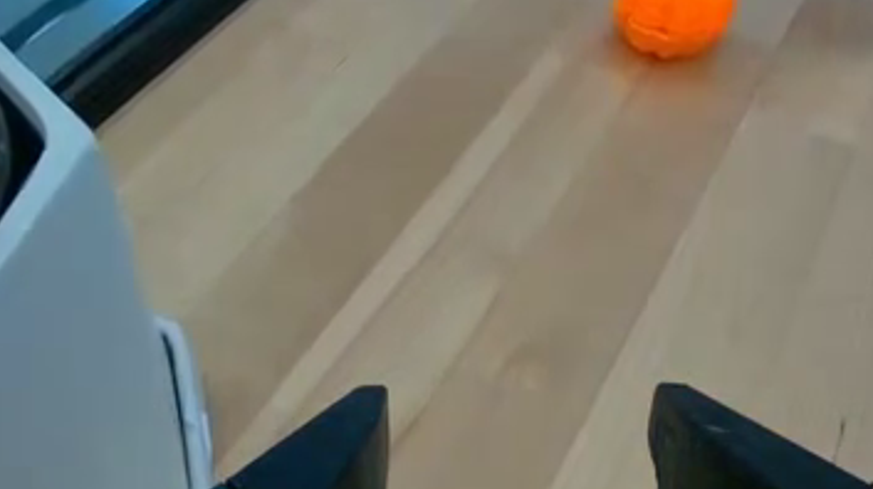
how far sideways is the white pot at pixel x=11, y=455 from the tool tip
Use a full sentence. The lateral offset of the white pot at pixel x=11, y=455 from the gripper fingertips is 8.6 cm to the left.
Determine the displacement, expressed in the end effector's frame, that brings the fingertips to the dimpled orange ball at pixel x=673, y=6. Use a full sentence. The hand-frame displacement from the fingertips to the dimpled orange ball at pixel x=673, y=6 is 9.2 cm to the right, 5.2 cm up and 27.3 cm forward.
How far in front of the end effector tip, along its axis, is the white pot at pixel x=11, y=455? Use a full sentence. The along-axis distance from the fingertips to the white pot at pixel x=11, y=455 works out to 2.6 cm.
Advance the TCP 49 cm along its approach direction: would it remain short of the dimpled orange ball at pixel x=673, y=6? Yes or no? no
